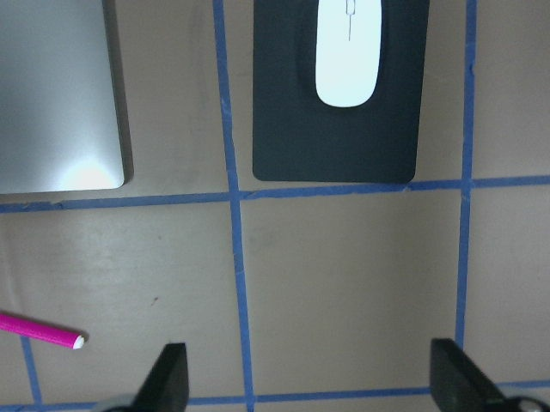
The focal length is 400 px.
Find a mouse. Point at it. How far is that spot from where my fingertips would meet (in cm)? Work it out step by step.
Where the fingertips would meet: at (307, 352), depth ≈ 16.0 cm
Mouse: at (348, 23), depth ≈ 35.8 cm
Ahead = object depth − fingertip depth = 35.8 − 16.0 = 19.8 cm
Right of the fingertips ≈ 5.1 cm
Down from the fingertips ≈ -22.3 cm
Distance = √(ahead² + right² + down²) = √(19.8² + 5.1² + (-22.3)²) = 30.3 cm
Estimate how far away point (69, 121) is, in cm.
38.9
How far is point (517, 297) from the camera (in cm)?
43.6
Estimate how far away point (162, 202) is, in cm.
41.3
